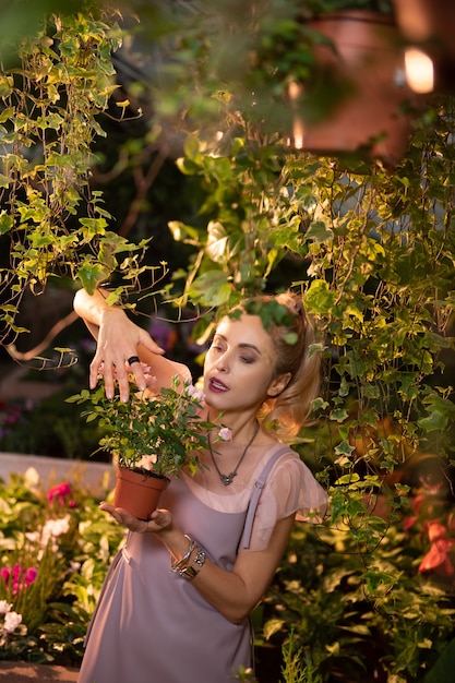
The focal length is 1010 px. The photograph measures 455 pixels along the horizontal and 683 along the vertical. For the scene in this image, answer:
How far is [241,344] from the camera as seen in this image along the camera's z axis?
2.10 meters

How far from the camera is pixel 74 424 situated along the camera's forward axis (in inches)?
228

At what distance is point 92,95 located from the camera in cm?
205

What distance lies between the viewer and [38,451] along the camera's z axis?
225 inches

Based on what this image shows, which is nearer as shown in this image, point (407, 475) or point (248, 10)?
point (248, 10)

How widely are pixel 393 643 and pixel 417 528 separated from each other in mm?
819

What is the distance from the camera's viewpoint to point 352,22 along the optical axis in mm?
1397

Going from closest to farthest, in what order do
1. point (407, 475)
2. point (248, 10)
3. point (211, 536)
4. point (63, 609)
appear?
point (248, 10) → point (211, 536) → point (63, 609) → point (407, 475)

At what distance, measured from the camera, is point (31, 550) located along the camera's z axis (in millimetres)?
3660

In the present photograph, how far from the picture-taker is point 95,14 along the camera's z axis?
1.89 meters

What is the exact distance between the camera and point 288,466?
2160mm

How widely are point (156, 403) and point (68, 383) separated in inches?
187

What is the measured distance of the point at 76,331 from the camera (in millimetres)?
7301

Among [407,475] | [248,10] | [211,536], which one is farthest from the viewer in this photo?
[407,475]

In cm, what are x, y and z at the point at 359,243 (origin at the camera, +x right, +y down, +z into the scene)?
(25, -18, 190)

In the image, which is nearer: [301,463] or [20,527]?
[301,463]

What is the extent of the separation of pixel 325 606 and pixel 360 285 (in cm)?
174

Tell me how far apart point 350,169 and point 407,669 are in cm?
184

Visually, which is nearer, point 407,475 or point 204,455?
point 204,455

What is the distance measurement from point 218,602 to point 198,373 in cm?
428

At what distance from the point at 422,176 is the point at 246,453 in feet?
2.29

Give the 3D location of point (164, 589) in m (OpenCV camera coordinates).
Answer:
(-0.13, 0.52, 2.11)

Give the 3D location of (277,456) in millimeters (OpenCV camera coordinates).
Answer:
(108, 248, 2172)
